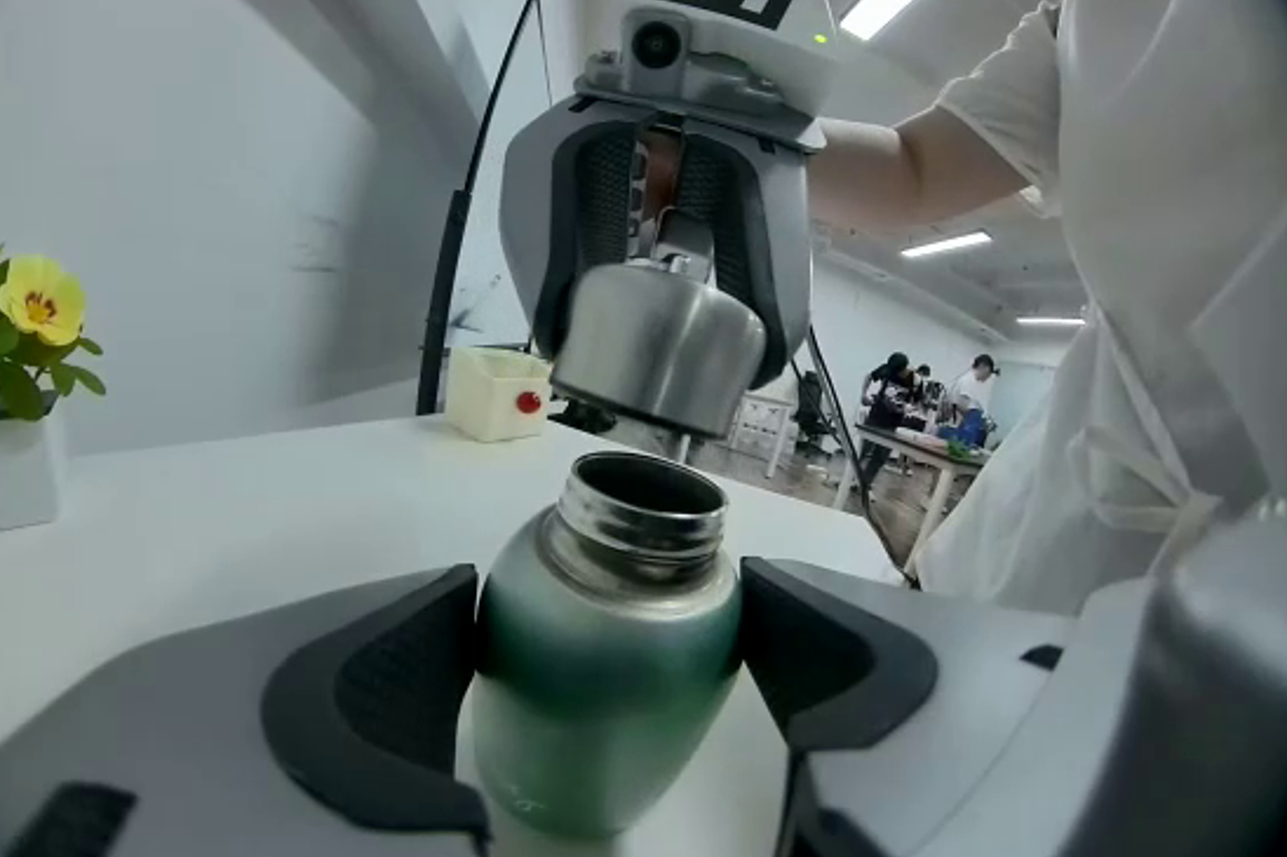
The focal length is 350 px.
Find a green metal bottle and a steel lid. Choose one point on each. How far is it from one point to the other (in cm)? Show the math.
Green metal bottle: at (600, 689), depth ≈ 6.7 cm
Steel lid: at (658, 339), depth ≈ 7.2 cm
Gap across the image ≈ 8.1 cm
Depth gap = 7.2 - 6.7 = 0.5 cm
Distance = √(gap across the image² + depth gap²) = √(8.1² + 0.5²) = 8.1 cm
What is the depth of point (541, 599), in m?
0.076
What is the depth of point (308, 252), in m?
0.577
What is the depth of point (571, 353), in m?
0.081
